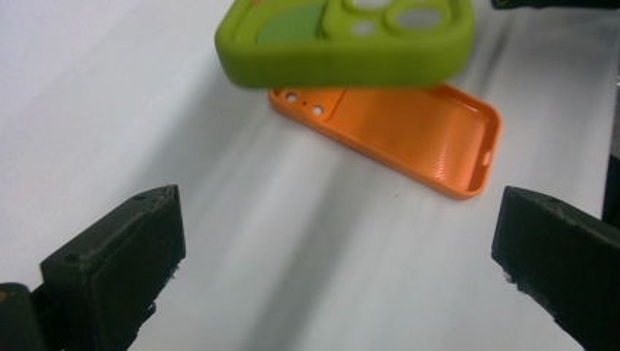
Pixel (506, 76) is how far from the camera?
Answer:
approx. 24.9 centimetres
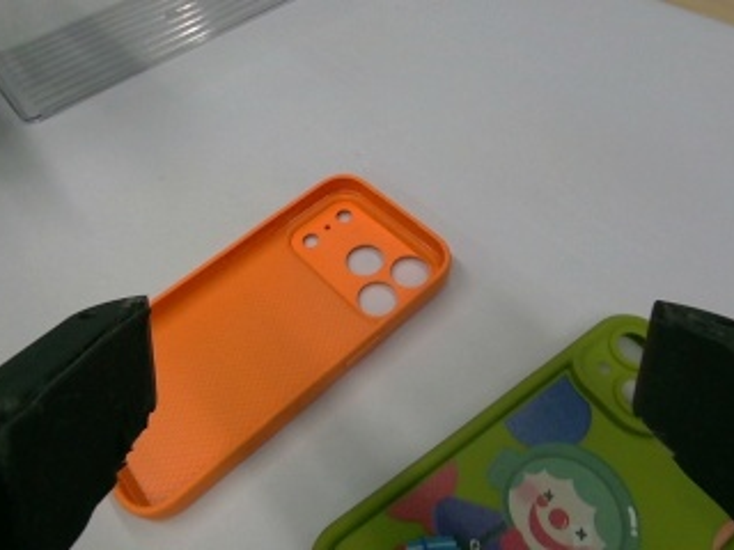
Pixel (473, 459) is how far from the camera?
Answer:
approx. 16.8 centimetres
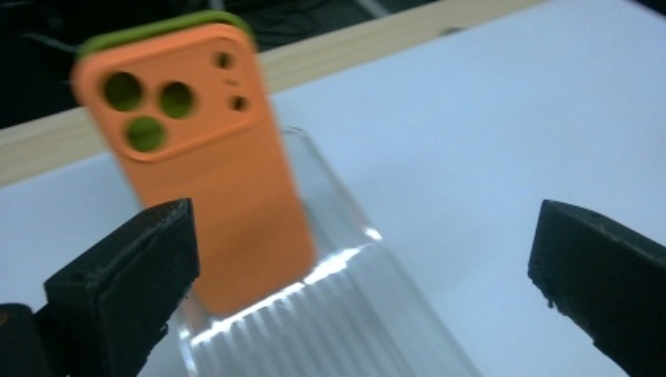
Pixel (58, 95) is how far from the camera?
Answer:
approx. 104.1 centimetres
